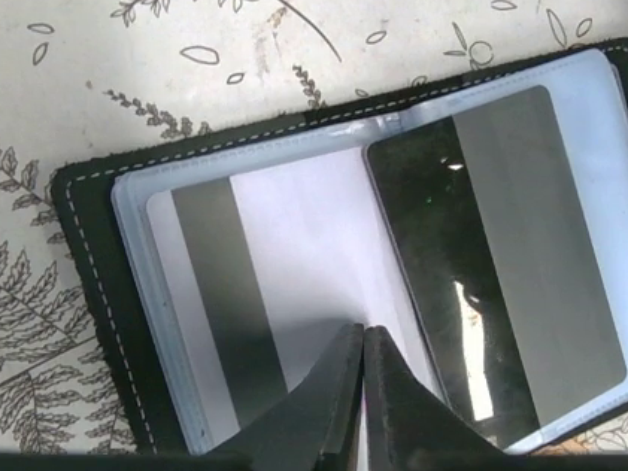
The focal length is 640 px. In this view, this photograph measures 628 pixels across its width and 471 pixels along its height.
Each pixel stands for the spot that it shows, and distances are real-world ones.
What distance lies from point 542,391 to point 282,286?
0.07 meters

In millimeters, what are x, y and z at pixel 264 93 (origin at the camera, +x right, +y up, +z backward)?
(-11, 34, -156)

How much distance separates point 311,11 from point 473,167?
2.17 inches

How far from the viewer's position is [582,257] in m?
0.17

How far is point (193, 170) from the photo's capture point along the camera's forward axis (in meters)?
0.14

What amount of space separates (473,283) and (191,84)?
8.3 centimetres

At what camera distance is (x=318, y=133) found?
0.15 metres

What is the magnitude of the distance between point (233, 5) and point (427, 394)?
103mm

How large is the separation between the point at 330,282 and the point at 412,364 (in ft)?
0.10

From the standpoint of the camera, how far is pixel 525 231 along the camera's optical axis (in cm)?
16.1

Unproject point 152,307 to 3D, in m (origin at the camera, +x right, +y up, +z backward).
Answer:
(-0.034, -0.015, -0.140)

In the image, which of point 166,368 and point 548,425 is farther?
point 548,425

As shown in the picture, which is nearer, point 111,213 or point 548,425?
point 111,213

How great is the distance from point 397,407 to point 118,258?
0.07 m

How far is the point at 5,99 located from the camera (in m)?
0.14

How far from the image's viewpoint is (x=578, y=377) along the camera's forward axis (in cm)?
16.6

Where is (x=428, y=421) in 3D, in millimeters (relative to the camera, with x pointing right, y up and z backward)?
(16, -26, -88)

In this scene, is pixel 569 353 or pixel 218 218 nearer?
pixel 218 218

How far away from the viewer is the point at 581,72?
0.543ft

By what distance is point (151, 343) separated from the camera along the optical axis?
14.2cm

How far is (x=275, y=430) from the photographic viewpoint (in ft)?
0.28
